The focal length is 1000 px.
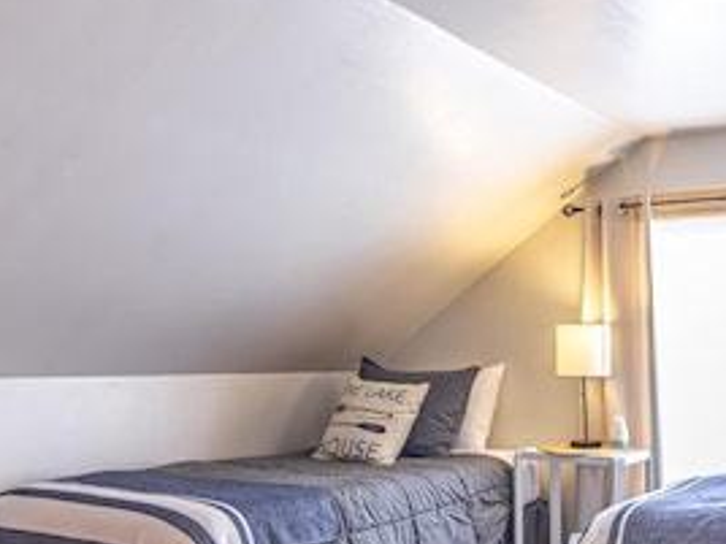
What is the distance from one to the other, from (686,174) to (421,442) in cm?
177

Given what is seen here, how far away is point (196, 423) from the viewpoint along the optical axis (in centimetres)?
468

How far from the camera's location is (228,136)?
11.2 feet

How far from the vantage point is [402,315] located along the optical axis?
5.21 metres

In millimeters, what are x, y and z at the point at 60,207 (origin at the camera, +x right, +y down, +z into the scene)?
(-907, -185, 3340)

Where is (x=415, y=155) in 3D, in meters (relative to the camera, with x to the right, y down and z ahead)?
(0.22, -0.45, 4.01)

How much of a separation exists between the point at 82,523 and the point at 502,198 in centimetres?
232

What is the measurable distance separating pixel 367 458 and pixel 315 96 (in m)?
1.70

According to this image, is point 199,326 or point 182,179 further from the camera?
point 199,326

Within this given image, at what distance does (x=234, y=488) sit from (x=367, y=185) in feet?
4.24

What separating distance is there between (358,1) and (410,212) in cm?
145

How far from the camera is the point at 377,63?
11.1 ft

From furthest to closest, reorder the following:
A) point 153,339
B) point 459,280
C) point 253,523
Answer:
point 459,280 → point 153,339 → point 253,523

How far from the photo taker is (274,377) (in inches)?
201

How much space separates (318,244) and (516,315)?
1.30 meters

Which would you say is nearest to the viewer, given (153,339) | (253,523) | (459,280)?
(253,523)

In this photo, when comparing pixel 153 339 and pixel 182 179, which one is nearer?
pixel 182 179

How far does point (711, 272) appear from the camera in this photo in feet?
15.2

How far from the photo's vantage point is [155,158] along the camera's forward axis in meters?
3.35

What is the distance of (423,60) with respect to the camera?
3465 millimetres

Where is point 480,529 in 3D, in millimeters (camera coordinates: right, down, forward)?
(503, 1108, 4211)

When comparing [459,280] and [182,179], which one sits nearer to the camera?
[182,179]

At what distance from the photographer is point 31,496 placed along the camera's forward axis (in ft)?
11.4
